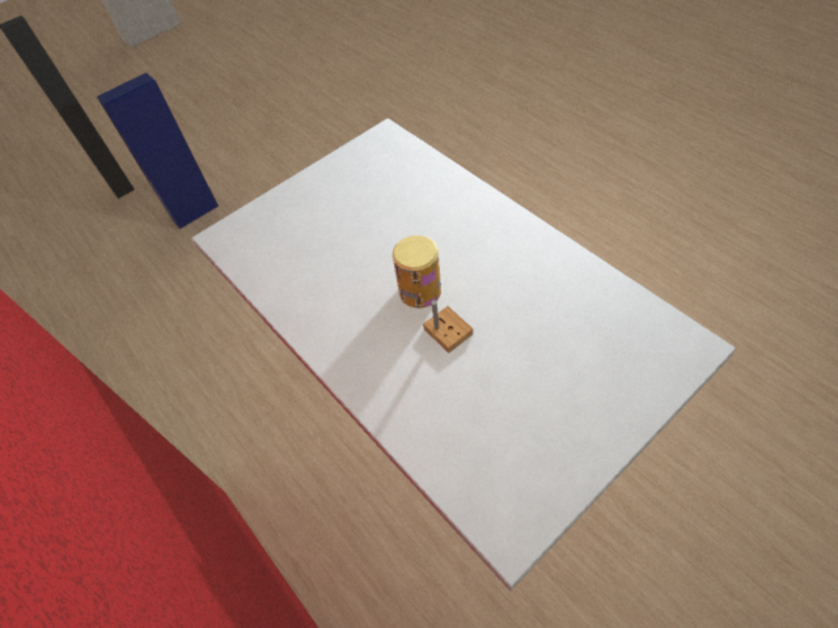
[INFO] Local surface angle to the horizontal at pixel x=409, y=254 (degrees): 0
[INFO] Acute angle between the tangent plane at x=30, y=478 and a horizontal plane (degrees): 90
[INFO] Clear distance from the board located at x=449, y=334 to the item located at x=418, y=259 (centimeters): 2.6
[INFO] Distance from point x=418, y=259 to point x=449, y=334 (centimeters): 13.1
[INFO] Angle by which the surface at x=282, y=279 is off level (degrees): 0
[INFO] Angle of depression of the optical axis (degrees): 55
